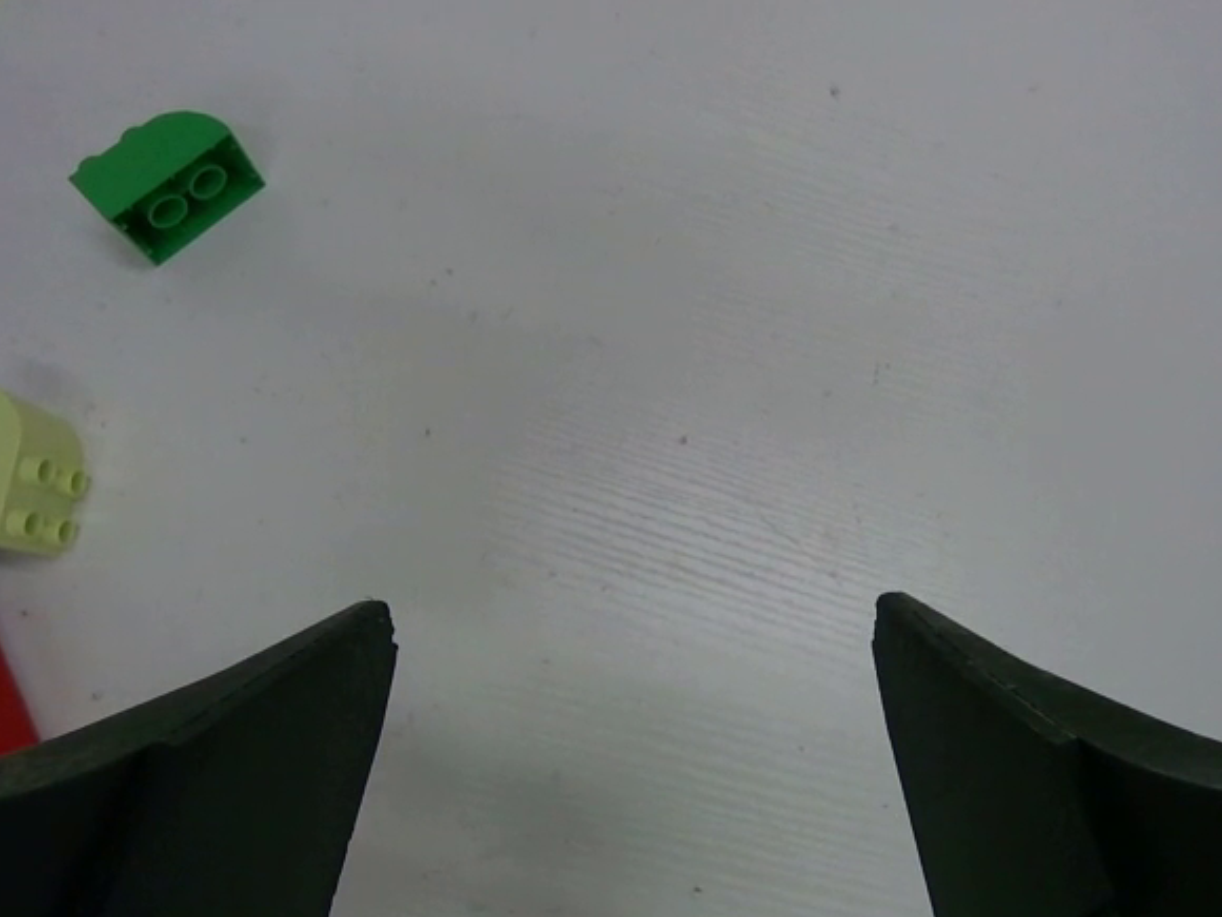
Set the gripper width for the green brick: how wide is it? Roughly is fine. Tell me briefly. Something like 5 centimeters.
